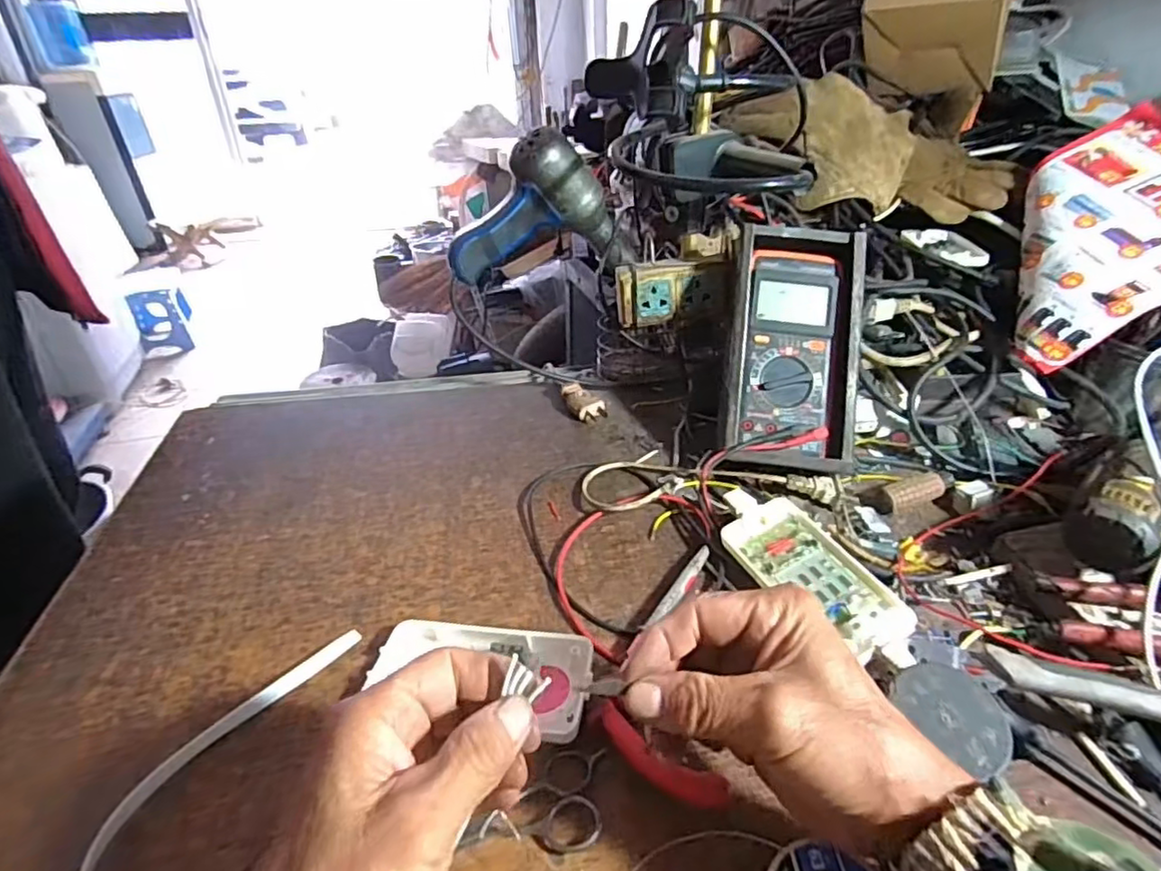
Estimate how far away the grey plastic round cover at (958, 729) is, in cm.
32.6
